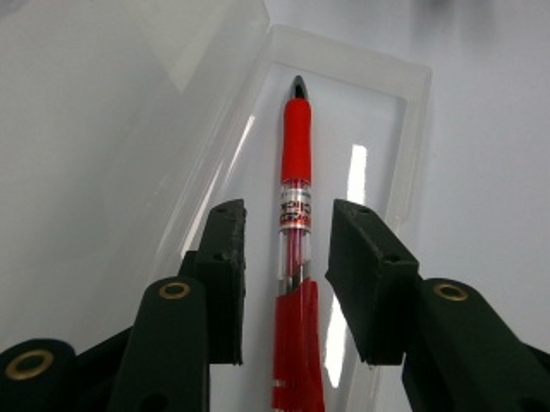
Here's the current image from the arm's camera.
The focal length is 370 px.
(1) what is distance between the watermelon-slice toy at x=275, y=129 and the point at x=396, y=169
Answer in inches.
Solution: Not in view.
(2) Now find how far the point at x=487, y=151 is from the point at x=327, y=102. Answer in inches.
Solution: 2.9
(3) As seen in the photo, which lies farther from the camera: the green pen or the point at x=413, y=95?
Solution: No green pen in view.
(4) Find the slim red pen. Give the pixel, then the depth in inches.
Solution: x=296, y=162, 5.7 inches
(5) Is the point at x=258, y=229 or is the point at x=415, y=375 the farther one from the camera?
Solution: point at x=258, y=229
